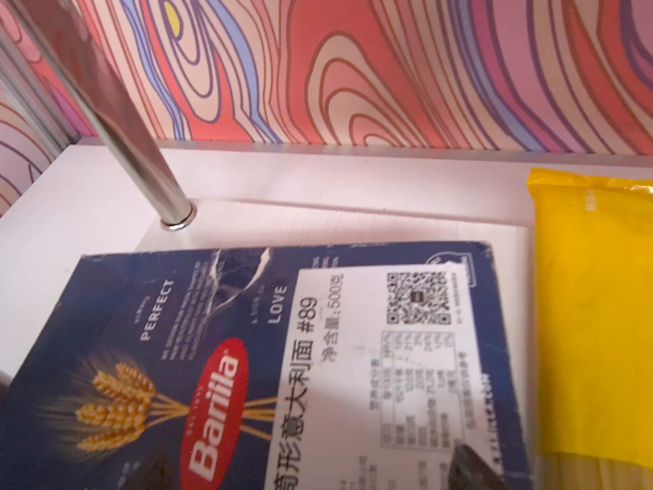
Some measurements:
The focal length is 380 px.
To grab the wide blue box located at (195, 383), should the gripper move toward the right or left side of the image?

Left

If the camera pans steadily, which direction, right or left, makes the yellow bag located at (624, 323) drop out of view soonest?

Left

